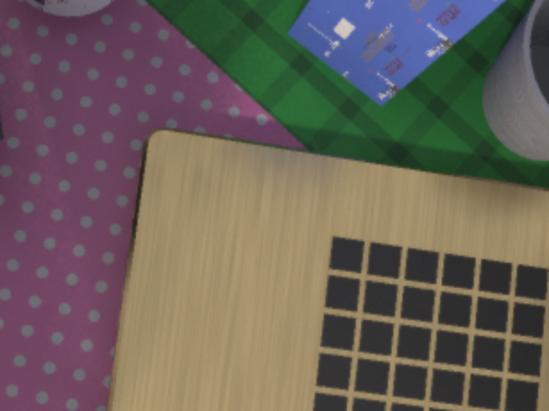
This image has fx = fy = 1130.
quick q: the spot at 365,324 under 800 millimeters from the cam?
Yes.
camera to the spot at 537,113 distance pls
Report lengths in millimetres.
That's 521 millimeters.
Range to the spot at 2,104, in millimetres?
Close to 542 millimeters.
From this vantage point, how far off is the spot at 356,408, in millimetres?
The depth is 539 millimeters.
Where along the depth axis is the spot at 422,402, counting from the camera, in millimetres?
I'd say 547 millimeters.
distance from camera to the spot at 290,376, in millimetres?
Close to 536 millimeters.
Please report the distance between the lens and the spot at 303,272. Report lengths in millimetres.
About 546 millimeters from the camera.
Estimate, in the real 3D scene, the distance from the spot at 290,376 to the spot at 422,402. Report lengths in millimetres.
~66 millimeters
